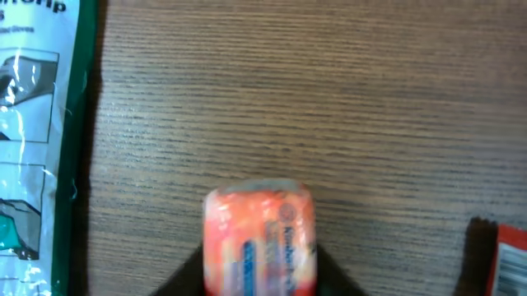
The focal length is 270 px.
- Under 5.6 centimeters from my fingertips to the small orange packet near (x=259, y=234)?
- yes
